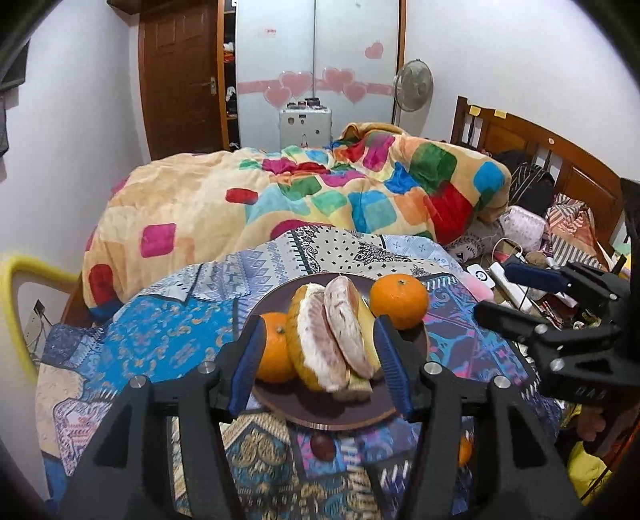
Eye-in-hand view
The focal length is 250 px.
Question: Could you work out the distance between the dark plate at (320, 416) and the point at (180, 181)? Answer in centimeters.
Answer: 69.5 cm

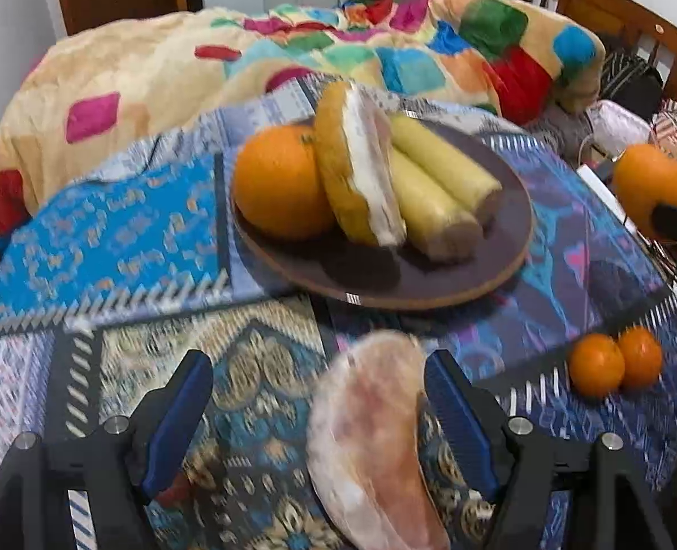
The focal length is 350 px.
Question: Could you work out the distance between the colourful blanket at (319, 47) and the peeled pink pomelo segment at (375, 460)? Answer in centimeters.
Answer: 62.7 cm

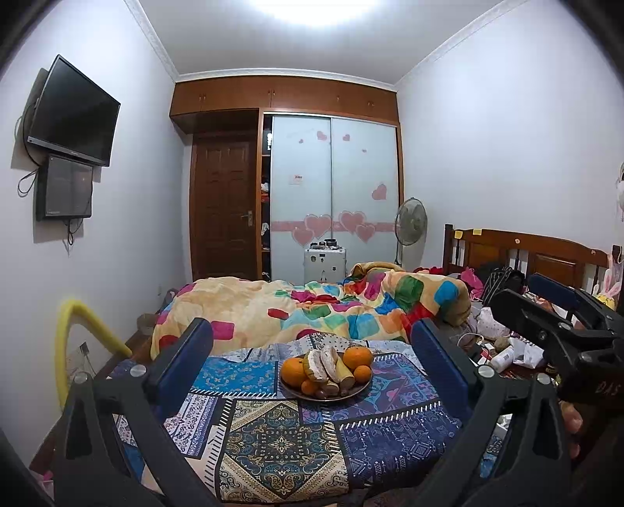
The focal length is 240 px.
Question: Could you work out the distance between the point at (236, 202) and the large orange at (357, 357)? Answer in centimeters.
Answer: 263.8 cm

